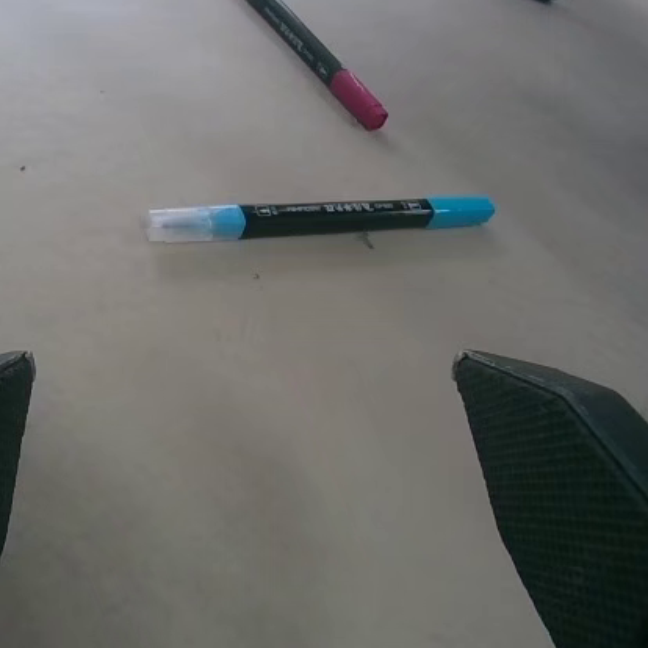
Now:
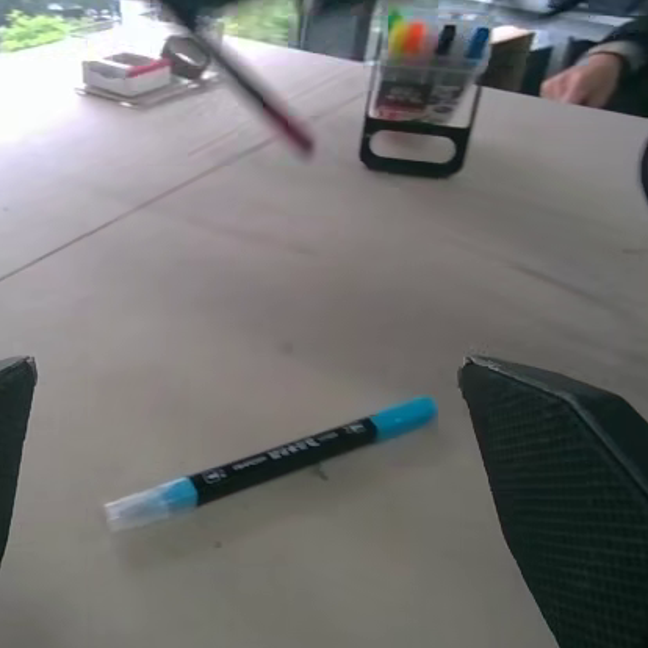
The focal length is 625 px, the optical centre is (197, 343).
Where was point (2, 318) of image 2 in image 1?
[50, 13]
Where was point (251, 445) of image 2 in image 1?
[305, 192]
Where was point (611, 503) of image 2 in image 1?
on the gripper
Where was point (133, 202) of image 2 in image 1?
out of view
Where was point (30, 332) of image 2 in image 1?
[80, 36]
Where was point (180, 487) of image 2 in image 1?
[230, 213]
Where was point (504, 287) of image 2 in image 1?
[582, 122]
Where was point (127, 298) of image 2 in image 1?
[190, 28]
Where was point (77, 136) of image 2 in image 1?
out of view
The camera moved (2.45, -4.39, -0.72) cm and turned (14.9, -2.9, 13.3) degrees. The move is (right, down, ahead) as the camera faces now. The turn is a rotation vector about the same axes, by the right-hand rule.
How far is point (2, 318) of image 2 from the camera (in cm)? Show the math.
In image 1: (50, 13)
Lens distortion: small
With the camera's turn undone = (50, 13) rotated by (-14.9, 2.9, -13.3) degrees = (47, 234)
Disparity in y = 234 - 318 = -84 px
Pixels from centre = 234 - 343 = -109 px
Depth = (focal length * move down - pixels from centre * move ahead) / disparity = (625 * (-4.39) - (-109) * (-0.72)) / (-84) = (-2743.75 - 78.48) / (-84) = -2822.23 / (-84) = 33.6 cm
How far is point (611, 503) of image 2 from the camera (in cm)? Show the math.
In image 1: it moves with the camera, so can't triangulate
Depth by eye: about 6.6 cm
